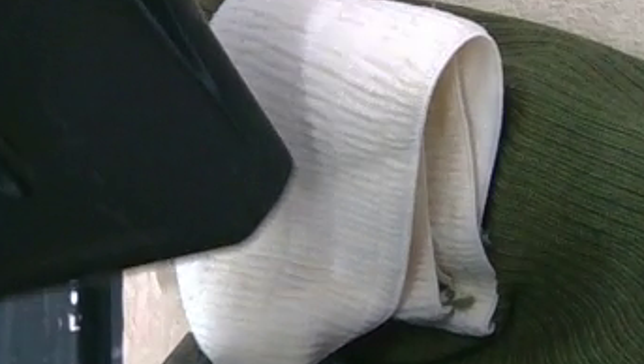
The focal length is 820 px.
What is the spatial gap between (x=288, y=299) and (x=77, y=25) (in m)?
0.055

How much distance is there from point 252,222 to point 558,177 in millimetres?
40

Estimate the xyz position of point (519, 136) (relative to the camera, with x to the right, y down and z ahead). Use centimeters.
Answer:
(2.6, -0.6, 11.1)

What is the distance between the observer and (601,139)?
104mm

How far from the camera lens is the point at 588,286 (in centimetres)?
10.5

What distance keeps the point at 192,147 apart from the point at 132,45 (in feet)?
0.044

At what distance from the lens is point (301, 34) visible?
0.355ft

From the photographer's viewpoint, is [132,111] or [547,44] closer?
[132,111]

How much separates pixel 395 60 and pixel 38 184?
0.049m

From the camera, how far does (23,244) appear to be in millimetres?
74

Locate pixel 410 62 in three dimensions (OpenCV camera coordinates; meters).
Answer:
(0.011, -0.015, 0.103)

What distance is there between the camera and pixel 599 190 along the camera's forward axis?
0.103 meters

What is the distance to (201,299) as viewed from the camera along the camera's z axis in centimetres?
12.0

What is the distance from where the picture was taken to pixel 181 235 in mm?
87

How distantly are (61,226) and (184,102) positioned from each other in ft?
0.058

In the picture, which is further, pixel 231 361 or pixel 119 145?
pixel 231 361

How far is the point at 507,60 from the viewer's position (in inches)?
4.60

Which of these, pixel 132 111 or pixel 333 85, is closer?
pixel 132 111

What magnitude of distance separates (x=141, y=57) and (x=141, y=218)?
1.7cm

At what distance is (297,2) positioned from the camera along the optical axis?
11.1 cm

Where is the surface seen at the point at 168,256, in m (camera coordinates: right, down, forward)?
(-0.017, 0.008, 0.087)
